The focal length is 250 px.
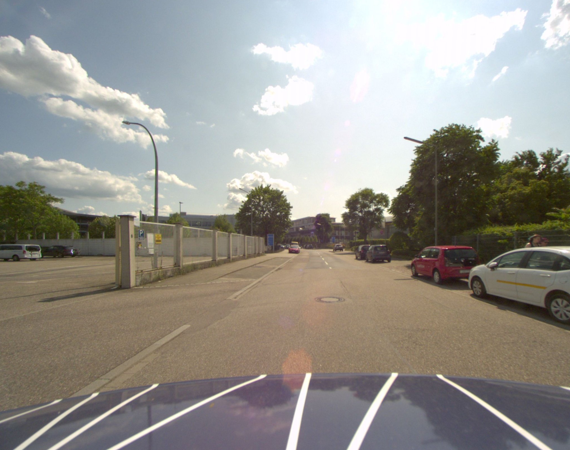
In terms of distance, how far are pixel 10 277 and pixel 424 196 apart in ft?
92.2

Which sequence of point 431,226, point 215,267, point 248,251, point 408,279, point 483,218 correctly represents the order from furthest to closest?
point 248,251 > point 431,226 > point 483,218 > point 215,267 > point 408,279

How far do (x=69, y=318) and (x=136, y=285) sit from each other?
3.36 metres

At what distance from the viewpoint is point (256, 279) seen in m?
12.3

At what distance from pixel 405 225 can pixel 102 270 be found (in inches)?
1149

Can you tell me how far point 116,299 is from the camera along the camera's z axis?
8.15 metres

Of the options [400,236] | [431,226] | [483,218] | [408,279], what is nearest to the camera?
[408,279]

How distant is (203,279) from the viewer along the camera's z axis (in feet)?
39.0

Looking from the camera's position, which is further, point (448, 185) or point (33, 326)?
point (448, 185)

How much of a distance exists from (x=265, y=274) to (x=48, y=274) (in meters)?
13.6

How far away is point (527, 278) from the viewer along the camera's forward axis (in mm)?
5171

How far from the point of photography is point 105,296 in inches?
341

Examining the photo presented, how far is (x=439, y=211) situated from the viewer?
63.5 ft

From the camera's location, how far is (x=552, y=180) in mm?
19360

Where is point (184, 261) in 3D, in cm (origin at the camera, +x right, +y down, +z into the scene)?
(-486, 182, 1296)

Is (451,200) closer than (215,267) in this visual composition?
No

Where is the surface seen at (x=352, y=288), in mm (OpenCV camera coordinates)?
(2587, 2428, 9289)

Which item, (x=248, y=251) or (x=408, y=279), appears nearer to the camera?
(x=408, y=279)

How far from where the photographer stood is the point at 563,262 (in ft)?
15.0

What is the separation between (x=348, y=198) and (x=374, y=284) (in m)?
39.9

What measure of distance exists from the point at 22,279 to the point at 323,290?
15710 mm

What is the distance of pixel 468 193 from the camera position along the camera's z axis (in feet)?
58.6

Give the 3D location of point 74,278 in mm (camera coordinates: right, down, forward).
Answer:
(-10833, 2829, 14257)
